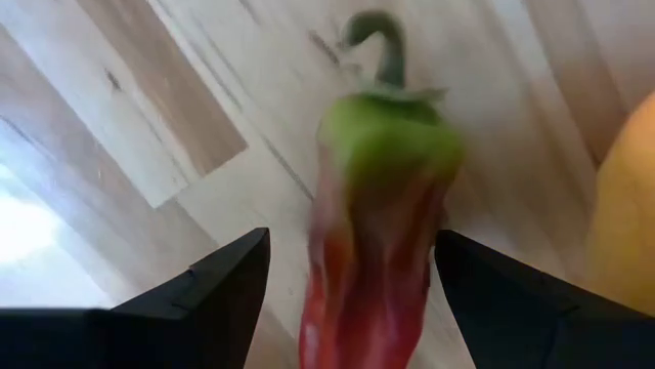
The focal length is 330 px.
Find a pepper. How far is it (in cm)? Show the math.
Pixel: (369, 277)
Endpoints: (318, 187), (444, 199)
Apparent size = sqrt((444 - 318)**2 + (199 - 187)**2) = 127 px
Real size ~ 3.8 cm
Distance from the camera = focal length * real size / apparent size = 330 * 3.8 / 127 = 9.9 cm
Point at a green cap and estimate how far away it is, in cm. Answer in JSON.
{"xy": [389, 144], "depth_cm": 8.6}
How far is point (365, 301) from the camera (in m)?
0.099
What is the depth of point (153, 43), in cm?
10.0
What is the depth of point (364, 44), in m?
0.095
